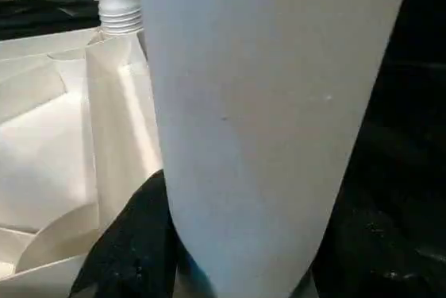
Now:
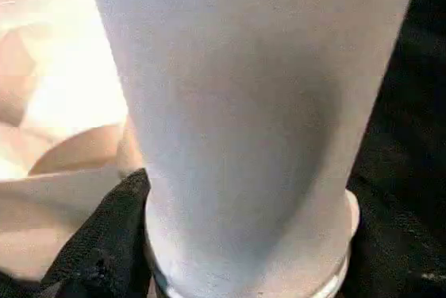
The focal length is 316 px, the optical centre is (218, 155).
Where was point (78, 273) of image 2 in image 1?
on the gripper
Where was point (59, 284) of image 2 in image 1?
on the gripper
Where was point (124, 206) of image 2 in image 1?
on the gripper
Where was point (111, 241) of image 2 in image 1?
on the gripper
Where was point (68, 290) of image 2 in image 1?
on the gripper
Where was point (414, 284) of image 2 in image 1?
on the gripper
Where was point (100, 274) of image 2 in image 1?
on the gripper
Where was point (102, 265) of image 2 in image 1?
on the gripper
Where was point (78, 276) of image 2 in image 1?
on the gripper
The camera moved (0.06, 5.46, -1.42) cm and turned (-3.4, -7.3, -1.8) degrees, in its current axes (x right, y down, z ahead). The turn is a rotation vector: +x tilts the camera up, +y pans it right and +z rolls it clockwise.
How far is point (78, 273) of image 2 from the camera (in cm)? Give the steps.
Match in image 1: it moves with the camera, so can't triangulate
Depth by eye ~ 6.2 cm
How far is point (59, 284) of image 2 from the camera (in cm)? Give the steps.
Match in image 1: it moves with the camera, so can't triangulate
Depth by eye ~ 6.0 cm
